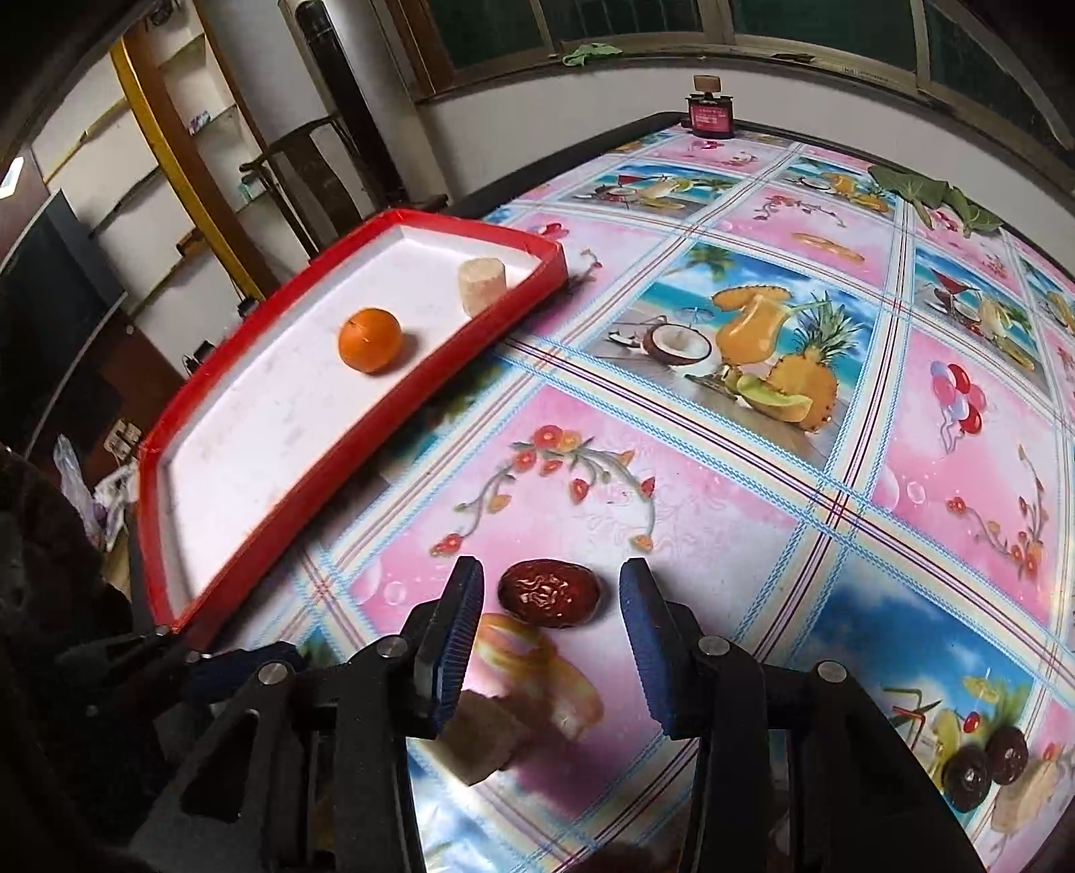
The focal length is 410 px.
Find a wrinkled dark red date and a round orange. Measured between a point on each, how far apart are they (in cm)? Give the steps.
Wrinkled dark red date: pixel (546, 592), depth ~ 12.1 cm
Round orange: pixel (371, 338), depth ~ 19.5 cm
Gap in the image plane ~ 13.9 cm
Depth gap = 19.5 - 12.1 = 7.4 cm
Straight-line distance = sqrt(gap in the image plane**2 + depth gap**2) = sqrt(13.9**2 + 7.4**2) = 15.7 cm
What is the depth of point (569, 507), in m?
0.152
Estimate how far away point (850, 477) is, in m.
0.128
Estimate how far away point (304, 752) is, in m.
0.049
